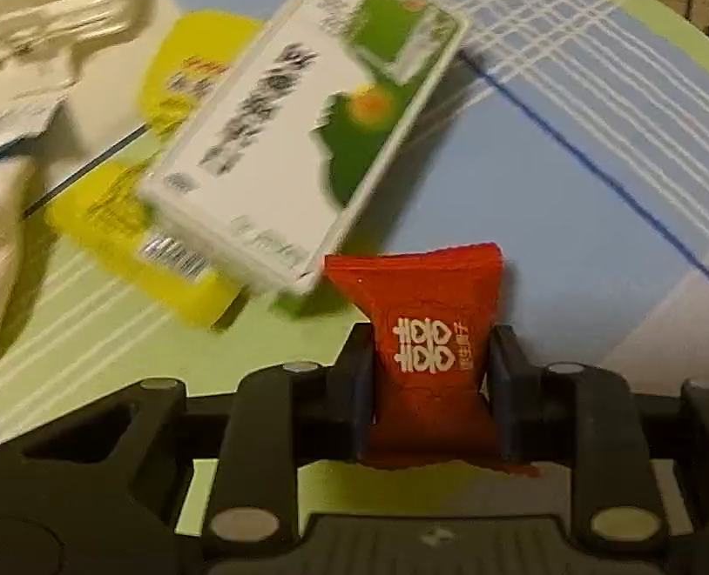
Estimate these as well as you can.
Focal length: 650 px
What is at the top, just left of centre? It is a white and green box with dark printed writing on it.
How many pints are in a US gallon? Eight pints
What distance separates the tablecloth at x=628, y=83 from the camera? About 21.9 centimetres.
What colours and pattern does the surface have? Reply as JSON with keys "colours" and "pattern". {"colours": ["blue", "green", "white"], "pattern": "stripes"}
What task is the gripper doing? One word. Grasping
